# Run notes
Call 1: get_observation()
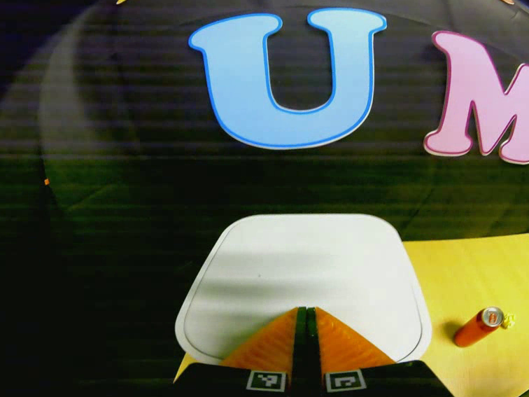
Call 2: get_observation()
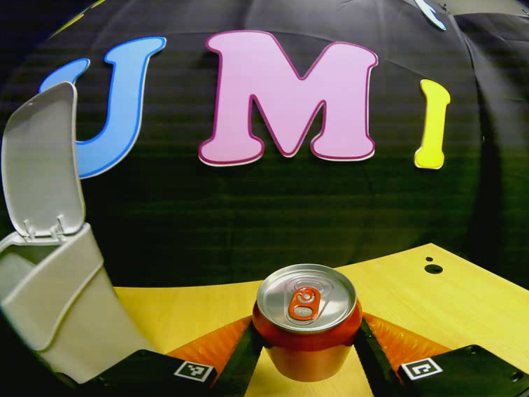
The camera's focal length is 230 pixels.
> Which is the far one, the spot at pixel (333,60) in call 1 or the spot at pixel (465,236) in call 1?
spot at pixel (465,236) in call 1
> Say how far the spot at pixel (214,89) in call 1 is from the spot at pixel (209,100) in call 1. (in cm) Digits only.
2.3
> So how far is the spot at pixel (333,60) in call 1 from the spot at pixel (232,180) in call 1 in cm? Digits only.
32.0
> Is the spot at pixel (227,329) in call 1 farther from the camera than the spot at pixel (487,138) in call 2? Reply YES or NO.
NO
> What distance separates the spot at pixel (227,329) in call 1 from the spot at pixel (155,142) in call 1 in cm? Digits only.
41.8
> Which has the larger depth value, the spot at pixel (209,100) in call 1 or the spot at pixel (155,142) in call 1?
spot at pixel (155,142) in call 1
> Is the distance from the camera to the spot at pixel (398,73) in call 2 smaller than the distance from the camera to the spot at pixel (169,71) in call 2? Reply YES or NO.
NO
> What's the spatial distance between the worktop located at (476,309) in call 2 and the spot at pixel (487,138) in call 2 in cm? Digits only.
68.4
